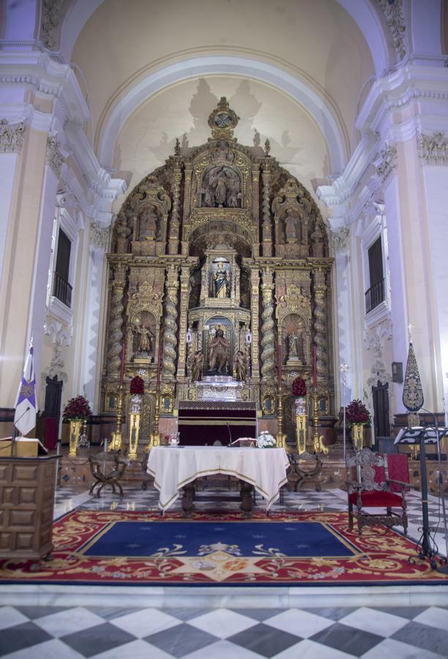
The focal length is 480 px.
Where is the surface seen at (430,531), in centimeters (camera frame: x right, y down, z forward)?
(235, 229, 539)

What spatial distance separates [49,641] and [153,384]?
36.6ft

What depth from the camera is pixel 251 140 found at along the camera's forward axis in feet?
52.6

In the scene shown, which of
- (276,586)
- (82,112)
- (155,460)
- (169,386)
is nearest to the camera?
(276,586)

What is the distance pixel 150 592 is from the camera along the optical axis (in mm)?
3486

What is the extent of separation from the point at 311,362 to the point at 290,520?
8544mm

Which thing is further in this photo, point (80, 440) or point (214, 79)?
point (214, 79)

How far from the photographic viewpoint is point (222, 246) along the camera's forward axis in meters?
15.1

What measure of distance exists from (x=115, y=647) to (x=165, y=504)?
329 centimetres

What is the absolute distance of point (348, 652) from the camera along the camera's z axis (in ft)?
8.86

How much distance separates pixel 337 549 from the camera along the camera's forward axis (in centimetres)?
467

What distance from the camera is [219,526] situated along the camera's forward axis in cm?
581

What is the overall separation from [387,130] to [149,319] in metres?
8.26

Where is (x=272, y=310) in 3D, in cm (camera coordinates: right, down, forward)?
(149, -59, 1454)

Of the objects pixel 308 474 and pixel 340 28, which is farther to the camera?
pixel 340 28

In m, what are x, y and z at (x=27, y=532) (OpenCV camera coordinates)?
(-1.67, 1.73, 4.04)

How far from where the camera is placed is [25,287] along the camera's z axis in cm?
902

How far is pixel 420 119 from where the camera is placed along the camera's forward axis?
9930mm

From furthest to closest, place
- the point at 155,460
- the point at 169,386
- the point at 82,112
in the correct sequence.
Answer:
the point at 169,386 → the point at 82,112 → the point at 155,460

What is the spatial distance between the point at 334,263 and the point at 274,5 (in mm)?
7328

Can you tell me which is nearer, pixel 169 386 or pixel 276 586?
pixel 276 586

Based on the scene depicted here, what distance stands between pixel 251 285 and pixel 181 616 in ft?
39.6

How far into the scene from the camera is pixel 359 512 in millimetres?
5301
